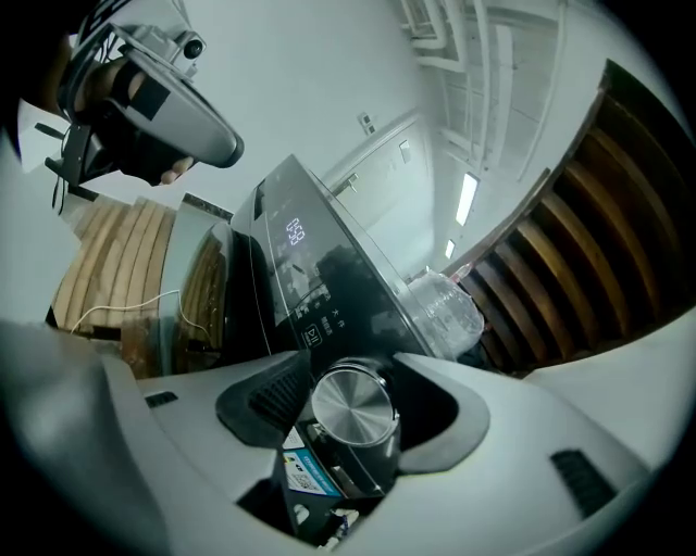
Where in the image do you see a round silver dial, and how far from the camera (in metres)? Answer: x=351, y=408, 0.09 m
